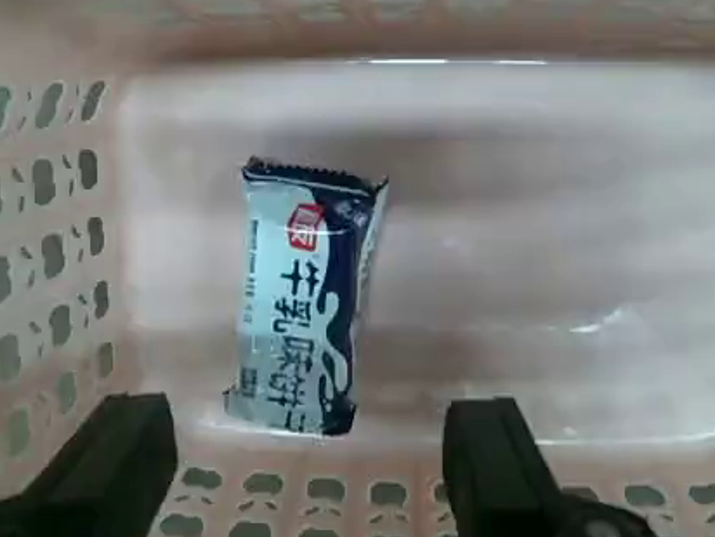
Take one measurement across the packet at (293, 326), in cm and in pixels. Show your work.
True size ≈ 8.9 cm
Endpoints: (279, 428), (315, 168)
Apparent size = sqrt((315 - 279)^2 + (428 - 168)^2) = 262 px
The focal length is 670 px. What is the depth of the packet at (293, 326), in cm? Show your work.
Depth = focal length * true size / apparent size = 670 * 8.9 / 262 = 22.8 cm
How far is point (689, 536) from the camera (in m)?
0.213
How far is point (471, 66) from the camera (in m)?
0.223
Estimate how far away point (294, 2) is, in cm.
17.5
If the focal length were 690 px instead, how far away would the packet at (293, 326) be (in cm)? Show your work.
Depth = focal length * true size / apparent size = 690 * 8.9 / 262 = 23.4 cm
